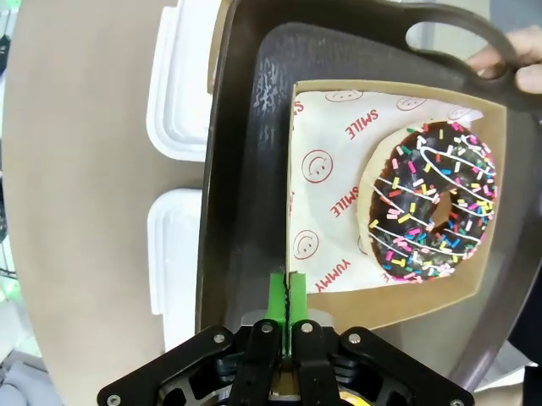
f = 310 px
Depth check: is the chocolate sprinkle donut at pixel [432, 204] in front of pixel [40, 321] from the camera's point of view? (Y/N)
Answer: Y
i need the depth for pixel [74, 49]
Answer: 29.6 cm or so.
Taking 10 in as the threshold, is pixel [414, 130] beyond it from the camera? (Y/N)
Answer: N
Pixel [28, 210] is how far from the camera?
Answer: Looks like 34.6 cm.
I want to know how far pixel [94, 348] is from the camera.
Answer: It's roughly 43.0 cm from the lens.
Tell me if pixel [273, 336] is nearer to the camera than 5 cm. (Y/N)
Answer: N
